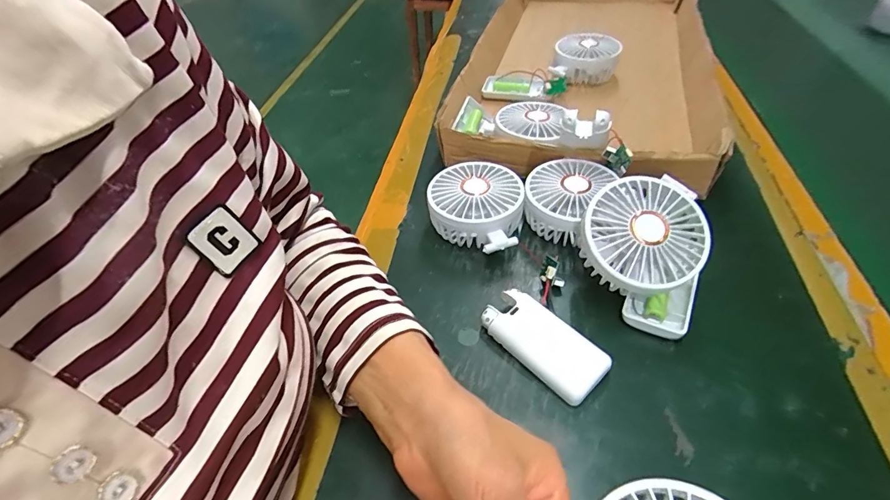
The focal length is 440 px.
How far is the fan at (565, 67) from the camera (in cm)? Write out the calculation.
Edge pixels: (482, 87), (622, 49)
True span ≈ 19.6 cm
Span in the image = √((622 - 482)² + (87 - 49)²) = 145 px
Distance from the camera = focal length · true span / span in the image = 440 · 19.6 / 145 = 59.5 cm
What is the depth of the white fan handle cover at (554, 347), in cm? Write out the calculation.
Edge pixels: (487, 305), (589, 393)
True span ≈ 9.8 cm
Span in the image = √((589 - 487)² + (393 - 305)²) = 135 px
Distance from the camera = focal length · true span / span in the image = 440 · 9.8 / 135 = 31.9 cm
